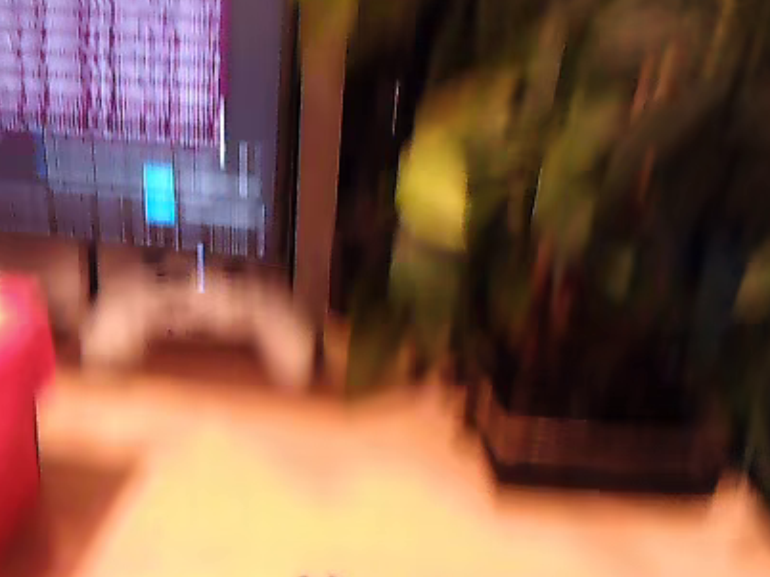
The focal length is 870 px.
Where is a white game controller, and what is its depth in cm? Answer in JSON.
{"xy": [142, 305], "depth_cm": 58.0}
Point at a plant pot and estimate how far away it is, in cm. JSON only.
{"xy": [631, 455], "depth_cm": 44.4}
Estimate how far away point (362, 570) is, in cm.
40.6
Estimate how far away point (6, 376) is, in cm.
37.1
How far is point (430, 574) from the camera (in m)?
0.405
